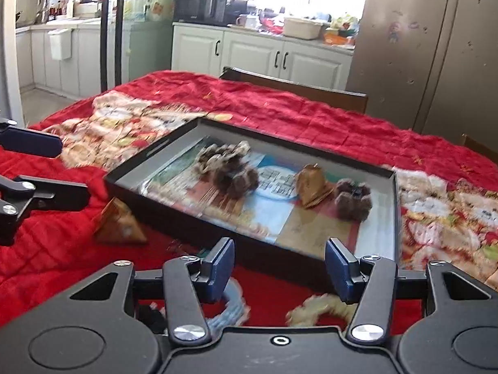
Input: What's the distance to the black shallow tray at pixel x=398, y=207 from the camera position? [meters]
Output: 0.339
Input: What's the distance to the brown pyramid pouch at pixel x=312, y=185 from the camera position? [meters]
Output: 0.372
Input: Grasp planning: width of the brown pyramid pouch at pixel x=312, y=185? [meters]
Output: 0.042
